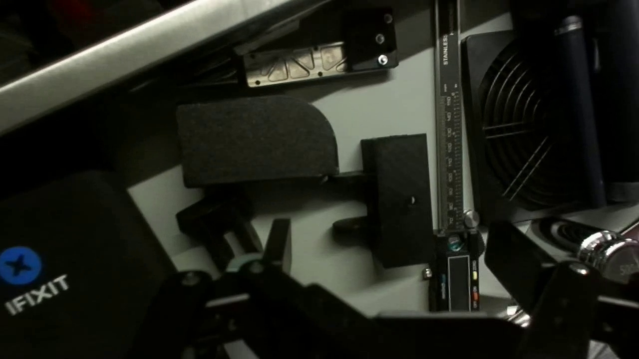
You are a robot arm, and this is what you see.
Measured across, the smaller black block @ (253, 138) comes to 4.4 centimetres.
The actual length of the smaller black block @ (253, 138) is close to 8.1 centimetres.
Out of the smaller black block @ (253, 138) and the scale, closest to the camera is the smaller black block.
